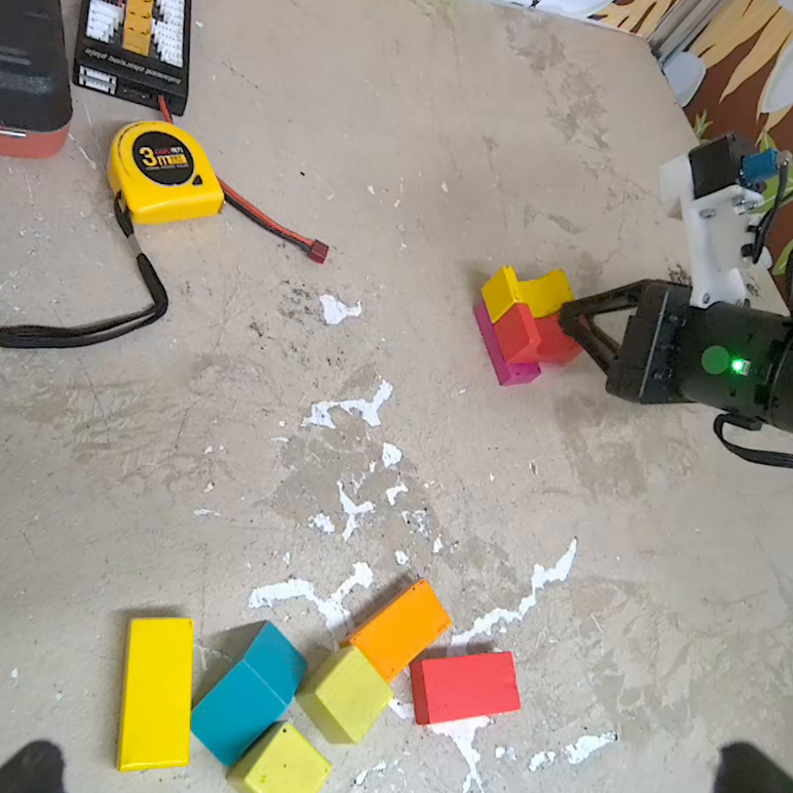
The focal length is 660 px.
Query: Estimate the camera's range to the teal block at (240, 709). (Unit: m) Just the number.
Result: 0.30
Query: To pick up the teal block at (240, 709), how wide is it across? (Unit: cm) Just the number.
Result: 3
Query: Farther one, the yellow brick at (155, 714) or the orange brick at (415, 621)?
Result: orange brick
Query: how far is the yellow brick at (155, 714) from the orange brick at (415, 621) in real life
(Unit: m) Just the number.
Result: 0.14
